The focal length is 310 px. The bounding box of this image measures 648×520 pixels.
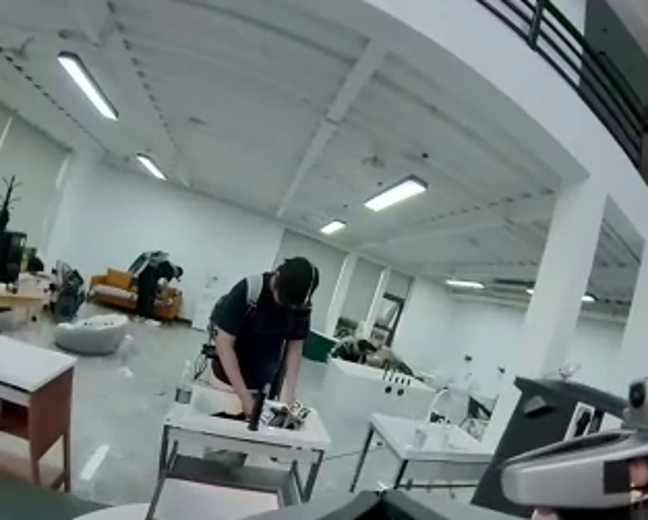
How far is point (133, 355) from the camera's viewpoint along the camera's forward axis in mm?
3585

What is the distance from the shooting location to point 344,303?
5272mm

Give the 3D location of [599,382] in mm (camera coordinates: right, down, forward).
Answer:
(3937, 1577, 3162)

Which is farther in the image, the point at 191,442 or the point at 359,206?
the point at 359,206

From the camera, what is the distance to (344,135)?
3036mm

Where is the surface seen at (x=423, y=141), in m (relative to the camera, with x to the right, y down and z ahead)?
(0.818, -1.051, 2.640)

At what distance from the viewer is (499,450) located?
104.5cm

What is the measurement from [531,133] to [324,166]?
257.6 cm

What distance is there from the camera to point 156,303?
5.350m

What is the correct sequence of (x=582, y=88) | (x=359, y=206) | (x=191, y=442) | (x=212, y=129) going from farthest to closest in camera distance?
(x=359, y=206)
(x=212, y=129)
(x=582, y=88)
(x=191, y=442)

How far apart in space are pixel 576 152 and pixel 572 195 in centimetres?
29.5

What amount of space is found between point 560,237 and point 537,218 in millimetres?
1053

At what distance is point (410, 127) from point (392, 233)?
259.0 centimetres

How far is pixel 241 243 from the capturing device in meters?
5.584

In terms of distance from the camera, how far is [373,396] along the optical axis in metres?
3.780

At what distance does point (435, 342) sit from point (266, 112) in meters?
4.330

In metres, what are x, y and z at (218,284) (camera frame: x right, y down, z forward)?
(-1.849, 0.392, 5.510)

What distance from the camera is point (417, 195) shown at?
146.94 inches

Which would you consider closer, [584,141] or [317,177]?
[584,141]

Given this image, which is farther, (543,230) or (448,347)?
(448,347)

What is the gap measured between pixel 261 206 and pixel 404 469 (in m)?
4.944

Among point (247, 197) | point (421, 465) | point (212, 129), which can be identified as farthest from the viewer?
point (247, 197)

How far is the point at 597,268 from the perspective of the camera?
3.056m
